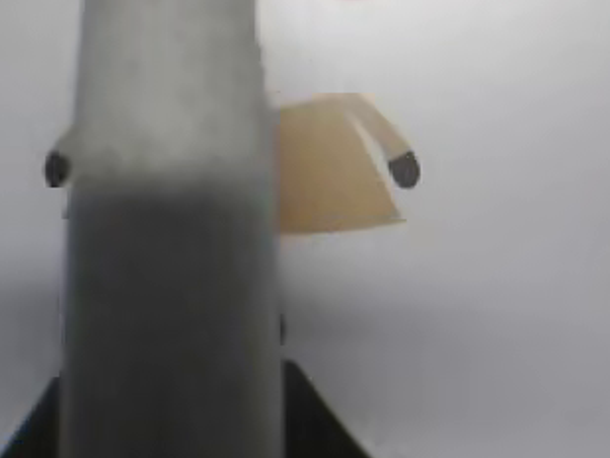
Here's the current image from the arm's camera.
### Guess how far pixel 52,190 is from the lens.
172 millimetres.

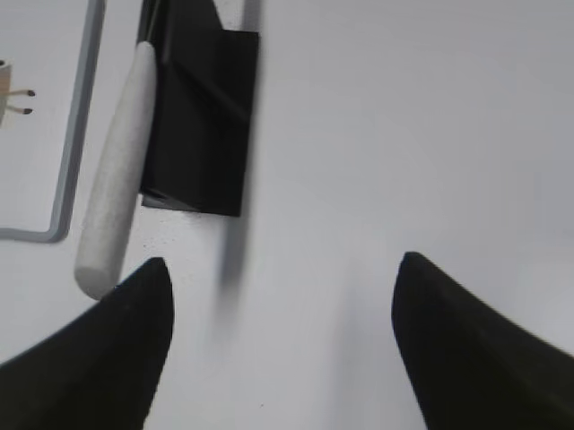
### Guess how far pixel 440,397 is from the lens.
92 millimetres.

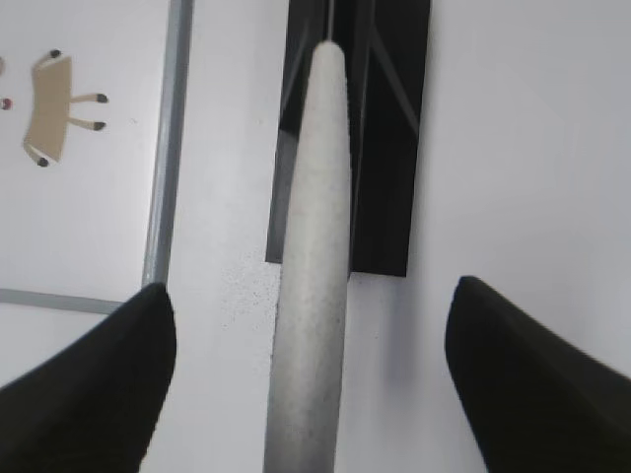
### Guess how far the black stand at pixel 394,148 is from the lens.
261 millimetres.

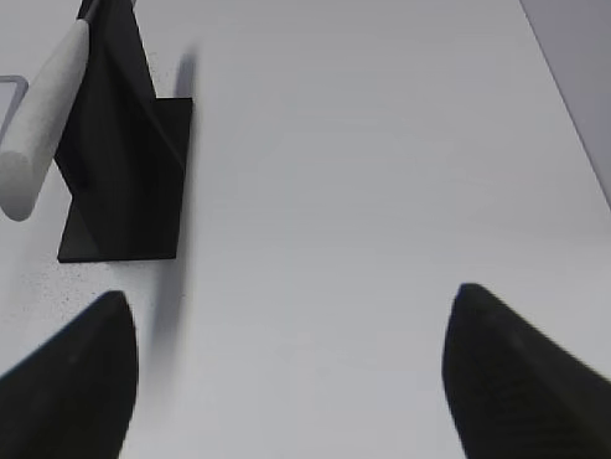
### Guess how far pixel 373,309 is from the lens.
380 millimetres.

